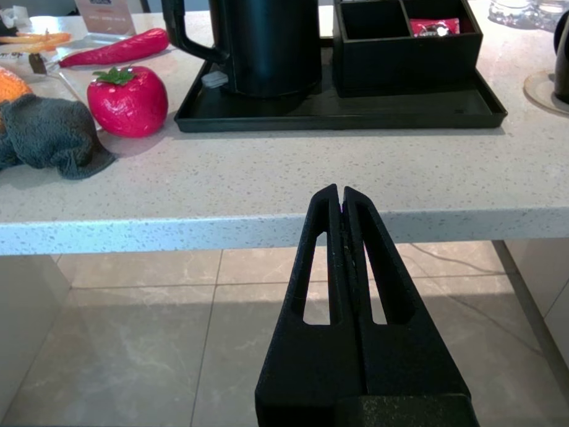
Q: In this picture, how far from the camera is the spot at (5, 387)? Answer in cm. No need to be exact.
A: 121
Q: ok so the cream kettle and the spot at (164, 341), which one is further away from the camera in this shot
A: Cream kettle not visible.
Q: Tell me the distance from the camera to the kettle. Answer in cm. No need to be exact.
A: 47
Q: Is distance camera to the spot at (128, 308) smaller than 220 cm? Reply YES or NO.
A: YES.
